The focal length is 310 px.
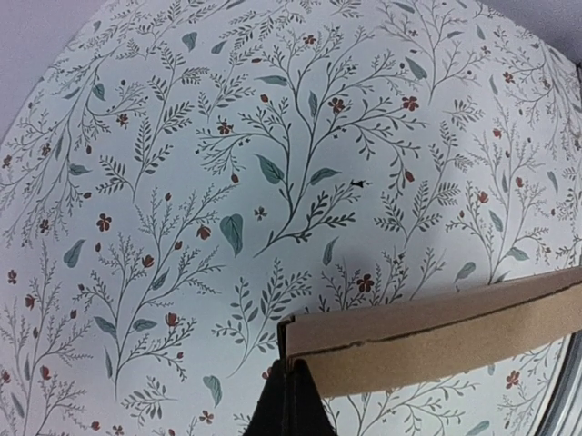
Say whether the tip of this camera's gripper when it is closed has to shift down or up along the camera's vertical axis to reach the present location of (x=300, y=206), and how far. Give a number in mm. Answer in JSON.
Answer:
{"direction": "up", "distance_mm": 58}

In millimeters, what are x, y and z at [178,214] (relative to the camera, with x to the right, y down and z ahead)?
(-93, 1, 253)

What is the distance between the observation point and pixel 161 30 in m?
0.31

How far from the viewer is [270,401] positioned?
0.223ft

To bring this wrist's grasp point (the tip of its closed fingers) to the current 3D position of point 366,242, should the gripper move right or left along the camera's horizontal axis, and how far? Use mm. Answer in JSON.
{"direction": "right", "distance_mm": 63}

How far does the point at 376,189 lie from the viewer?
0.26 metres

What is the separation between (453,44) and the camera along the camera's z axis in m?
0.30

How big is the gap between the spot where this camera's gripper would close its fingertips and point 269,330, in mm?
144

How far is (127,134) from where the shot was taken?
27.2 cm

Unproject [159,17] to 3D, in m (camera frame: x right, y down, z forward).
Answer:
(-0.162, -0.246, 0.313)

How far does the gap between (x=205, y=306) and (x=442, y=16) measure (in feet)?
1.42

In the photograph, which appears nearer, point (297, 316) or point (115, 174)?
point (297, 316)

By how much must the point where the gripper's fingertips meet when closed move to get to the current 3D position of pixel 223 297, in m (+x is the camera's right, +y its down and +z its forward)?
(-0.052, 0.014, 0.144)

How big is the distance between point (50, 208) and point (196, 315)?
19.4 cm

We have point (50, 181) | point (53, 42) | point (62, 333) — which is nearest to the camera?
point (62, 333)

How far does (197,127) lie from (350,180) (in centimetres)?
14.7

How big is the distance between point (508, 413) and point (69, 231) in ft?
1.52

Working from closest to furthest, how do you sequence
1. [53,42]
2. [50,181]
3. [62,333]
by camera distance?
[62,333], [50,181], [53,42]

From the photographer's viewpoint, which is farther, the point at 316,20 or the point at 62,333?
the point at 316,20

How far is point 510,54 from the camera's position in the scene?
11.93 inches

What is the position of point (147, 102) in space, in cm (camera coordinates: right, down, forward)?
(-14.4, -11.4, 28.1)

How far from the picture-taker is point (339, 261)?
0.24 meters

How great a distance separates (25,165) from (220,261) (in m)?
0.27

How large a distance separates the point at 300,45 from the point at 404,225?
0.693 ft

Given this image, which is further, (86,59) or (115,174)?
(86,59)

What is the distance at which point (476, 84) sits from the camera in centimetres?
28.7

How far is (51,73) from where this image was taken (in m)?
0.30
